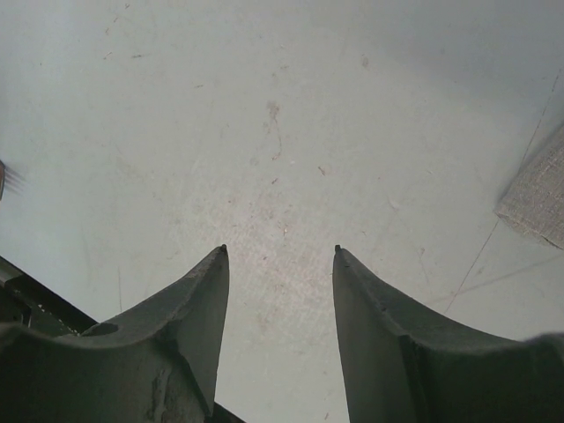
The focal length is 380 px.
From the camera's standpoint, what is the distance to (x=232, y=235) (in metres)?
0.310

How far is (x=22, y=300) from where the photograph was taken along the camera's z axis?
41.2cm

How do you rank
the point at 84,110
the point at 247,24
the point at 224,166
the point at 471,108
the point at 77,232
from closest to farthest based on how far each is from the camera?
the point at 471,108, the point at 247,24, the point at 224,166, the point at 84,110, the point at 77,232

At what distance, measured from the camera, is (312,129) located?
26.9 centimetres

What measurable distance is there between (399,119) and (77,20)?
0.896 feet

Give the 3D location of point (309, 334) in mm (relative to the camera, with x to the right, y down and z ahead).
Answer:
(22, 100, 307)

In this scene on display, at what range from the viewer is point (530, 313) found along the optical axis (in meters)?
0.249

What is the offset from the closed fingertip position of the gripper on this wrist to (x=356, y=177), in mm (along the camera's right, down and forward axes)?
(53, -41, 117)

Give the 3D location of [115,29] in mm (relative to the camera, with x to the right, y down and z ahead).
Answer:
(-134, -146, 304)

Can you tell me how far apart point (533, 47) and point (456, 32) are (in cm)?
4.3

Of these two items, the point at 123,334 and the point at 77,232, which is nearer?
the point at 123,334

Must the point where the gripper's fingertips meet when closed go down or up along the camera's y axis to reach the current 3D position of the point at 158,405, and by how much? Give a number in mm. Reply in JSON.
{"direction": "down", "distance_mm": 17}

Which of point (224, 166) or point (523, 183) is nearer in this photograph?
point (523, 183)

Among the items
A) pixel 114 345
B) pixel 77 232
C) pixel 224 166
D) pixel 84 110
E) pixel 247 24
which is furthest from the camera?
pixel 77 232

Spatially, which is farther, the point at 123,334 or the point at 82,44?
the point at 82,44

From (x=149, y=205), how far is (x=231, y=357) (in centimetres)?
15.3

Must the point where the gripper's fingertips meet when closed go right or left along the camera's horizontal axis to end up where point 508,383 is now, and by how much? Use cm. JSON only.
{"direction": "right", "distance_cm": 2.5}

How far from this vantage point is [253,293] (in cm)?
31.6

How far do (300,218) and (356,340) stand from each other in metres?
0.190

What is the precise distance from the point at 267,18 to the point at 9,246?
0.359 m

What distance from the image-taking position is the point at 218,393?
354mm

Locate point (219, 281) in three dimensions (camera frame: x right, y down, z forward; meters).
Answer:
(-0.020, 0.023, 0.124)

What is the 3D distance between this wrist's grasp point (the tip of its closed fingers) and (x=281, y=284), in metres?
0.162

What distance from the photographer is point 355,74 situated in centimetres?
25.2

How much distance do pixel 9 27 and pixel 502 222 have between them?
1.426 feet

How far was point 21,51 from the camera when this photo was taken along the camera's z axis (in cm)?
34.0

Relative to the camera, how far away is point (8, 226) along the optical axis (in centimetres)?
39.8
